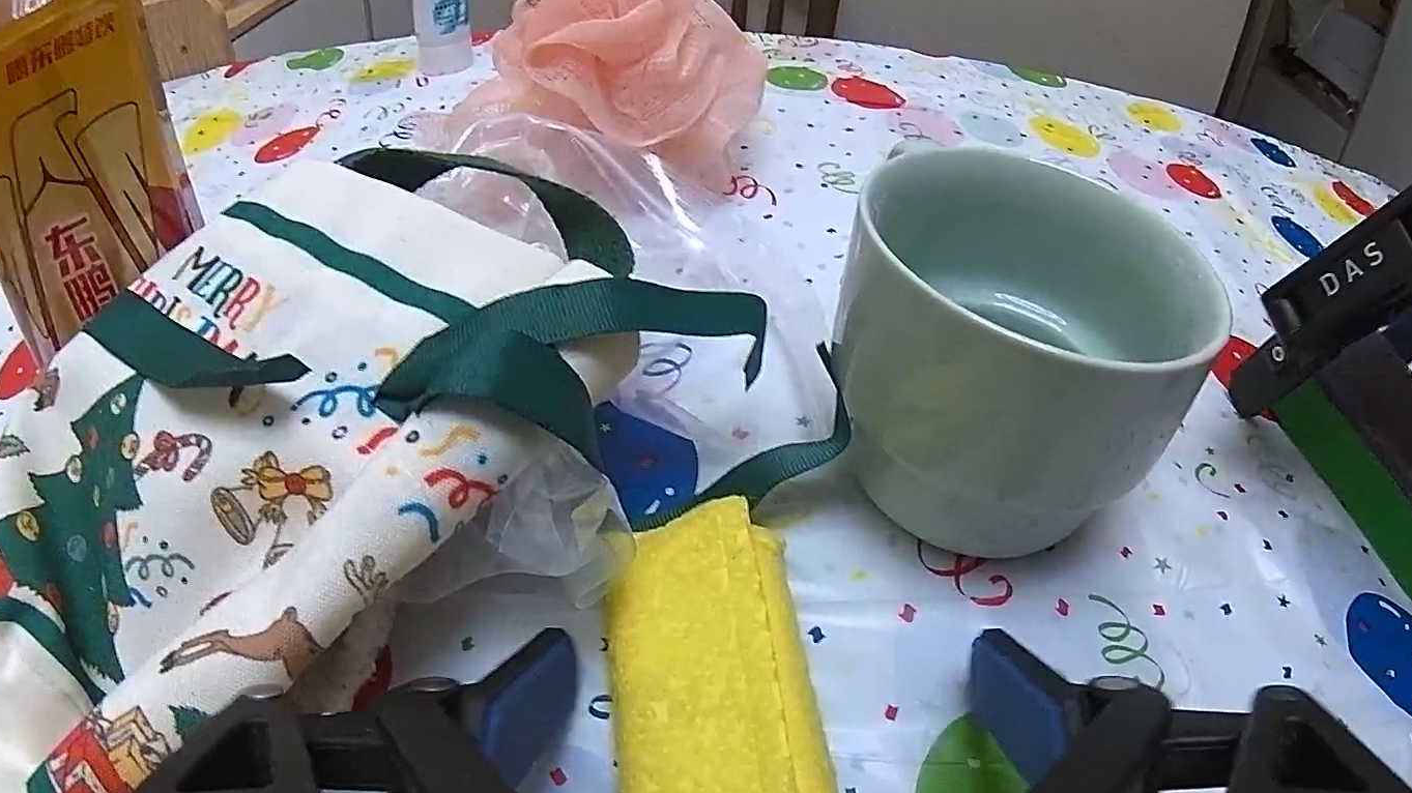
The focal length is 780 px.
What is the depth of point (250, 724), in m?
0.079
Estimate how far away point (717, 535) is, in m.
0.156
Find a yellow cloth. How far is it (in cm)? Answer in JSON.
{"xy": [726, 769], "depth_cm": 12.9}
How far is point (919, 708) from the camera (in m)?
0.160
